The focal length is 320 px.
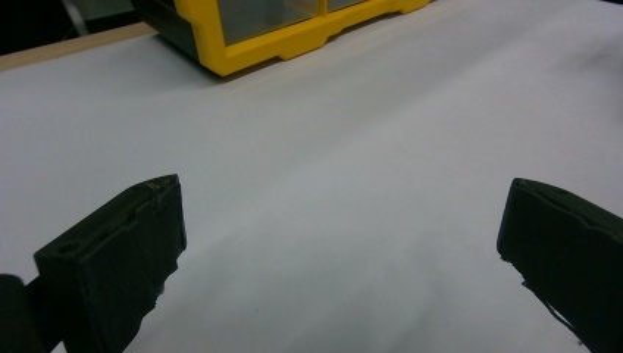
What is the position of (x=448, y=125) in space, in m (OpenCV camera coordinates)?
(0.102, -0.038, 0.236)

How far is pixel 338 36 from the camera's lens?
34.5 cm

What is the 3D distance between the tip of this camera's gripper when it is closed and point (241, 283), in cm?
6.8

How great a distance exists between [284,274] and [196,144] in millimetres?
113

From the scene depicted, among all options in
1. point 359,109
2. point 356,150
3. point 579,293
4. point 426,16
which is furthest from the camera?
point 426,16

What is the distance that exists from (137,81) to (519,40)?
1.281 ft

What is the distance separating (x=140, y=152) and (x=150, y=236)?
0.157 meters

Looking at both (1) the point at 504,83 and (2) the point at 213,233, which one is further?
(1) the point at 504,83

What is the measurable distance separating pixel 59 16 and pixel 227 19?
1549mm

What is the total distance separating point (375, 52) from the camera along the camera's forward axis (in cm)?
31.9

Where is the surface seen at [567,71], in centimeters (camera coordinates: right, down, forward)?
(24.3, -10.0, 30.0)

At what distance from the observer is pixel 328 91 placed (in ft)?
0.869

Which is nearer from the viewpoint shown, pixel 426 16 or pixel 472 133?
pixel 472 133

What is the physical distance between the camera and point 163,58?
11.90 inches

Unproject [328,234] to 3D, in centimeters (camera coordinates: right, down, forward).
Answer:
(0.9, 3.0, 16.7)

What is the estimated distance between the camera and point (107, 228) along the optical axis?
2.46 inches

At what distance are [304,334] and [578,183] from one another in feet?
0.631

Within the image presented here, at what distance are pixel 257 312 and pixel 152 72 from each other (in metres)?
0.241

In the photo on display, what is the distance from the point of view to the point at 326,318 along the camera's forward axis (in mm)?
138

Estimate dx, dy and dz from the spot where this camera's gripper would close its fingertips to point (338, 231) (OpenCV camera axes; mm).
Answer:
(5, 21, 55)

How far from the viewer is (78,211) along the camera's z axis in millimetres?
173

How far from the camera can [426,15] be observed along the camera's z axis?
39.4cm

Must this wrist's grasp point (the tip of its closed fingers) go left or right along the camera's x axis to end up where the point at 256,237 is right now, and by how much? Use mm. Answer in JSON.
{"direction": "left", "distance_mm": 38}

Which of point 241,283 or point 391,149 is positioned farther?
point 391,149

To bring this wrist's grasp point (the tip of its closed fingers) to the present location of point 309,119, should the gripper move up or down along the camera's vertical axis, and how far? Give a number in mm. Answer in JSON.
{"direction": "up", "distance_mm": 50}

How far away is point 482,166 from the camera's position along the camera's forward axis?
0.206m

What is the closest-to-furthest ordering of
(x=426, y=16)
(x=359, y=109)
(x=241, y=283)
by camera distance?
(x=241, y=283), (x=359, y=109), (x=426, y=16)
